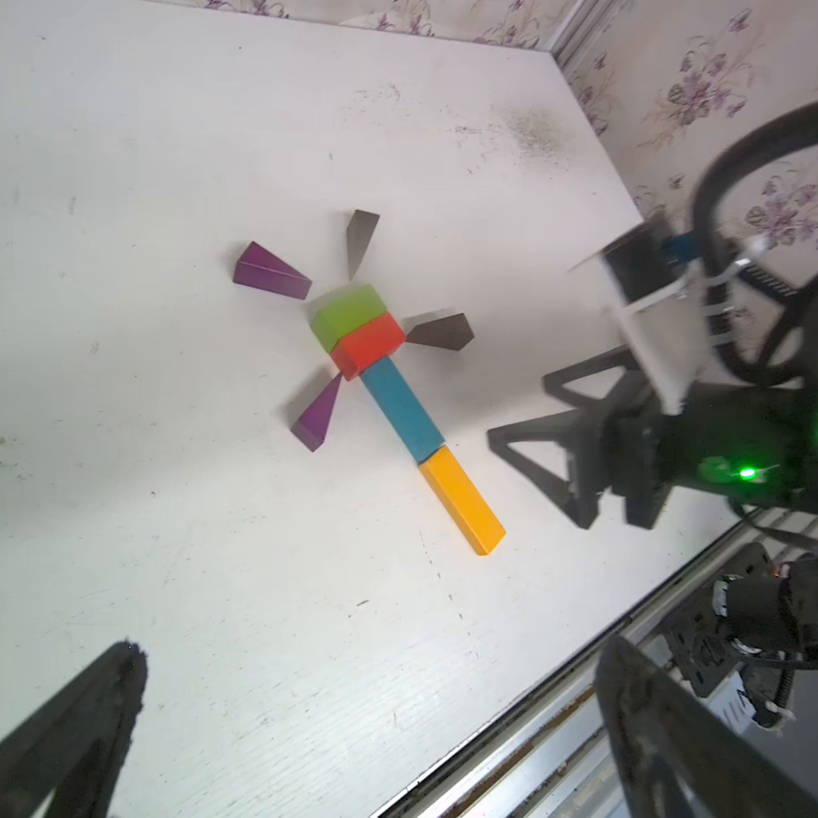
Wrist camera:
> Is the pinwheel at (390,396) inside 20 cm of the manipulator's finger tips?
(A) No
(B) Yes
A
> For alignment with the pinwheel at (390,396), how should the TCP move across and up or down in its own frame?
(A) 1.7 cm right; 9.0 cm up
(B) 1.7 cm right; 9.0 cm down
B
